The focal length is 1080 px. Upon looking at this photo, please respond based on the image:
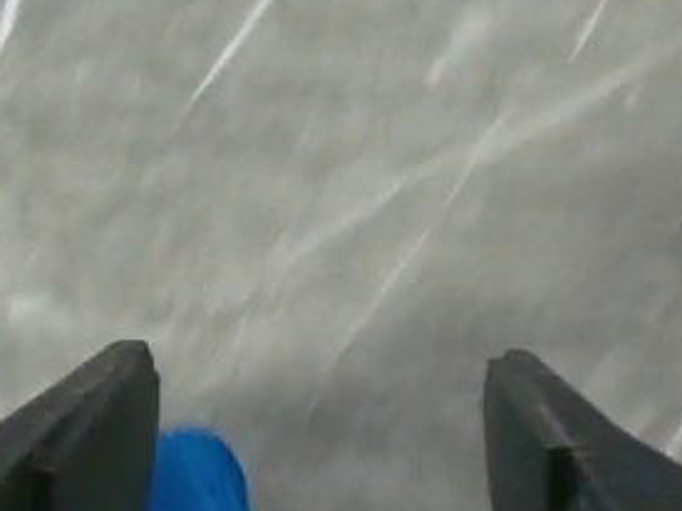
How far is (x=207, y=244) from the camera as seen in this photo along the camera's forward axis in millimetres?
273

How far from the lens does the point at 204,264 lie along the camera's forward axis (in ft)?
0.890

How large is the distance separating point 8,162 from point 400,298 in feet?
0.383

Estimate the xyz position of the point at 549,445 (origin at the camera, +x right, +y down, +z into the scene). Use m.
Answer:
(0.020, 0.018, 0.101)

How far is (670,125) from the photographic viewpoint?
252 mm

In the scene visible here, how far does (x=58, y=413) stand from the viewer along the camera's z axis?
0.113 metres

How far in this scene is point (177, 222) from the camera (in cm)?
27.7

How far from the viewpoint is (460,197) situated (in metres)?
0.260

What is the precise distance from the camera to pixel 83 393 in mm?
120

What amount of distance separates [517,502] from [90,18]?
0.230m

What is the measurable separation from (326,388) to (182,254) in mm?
52

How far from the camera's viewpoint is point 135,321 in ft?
0.891

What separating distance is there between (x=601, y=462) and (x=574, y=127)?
0.564 ft

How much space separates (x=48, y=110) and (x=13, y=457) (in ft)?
0.689

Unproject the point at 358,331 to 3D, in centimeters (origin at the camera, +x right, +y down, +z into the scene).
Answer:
(0.4, 1.8, 25.7)

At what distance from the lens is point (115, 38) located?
0.297 m

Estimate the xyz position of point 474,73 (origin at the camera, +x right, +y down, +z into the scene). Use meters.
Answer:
(0.033, -0.046, 0.268)

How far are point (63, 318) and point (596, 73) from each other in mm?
147
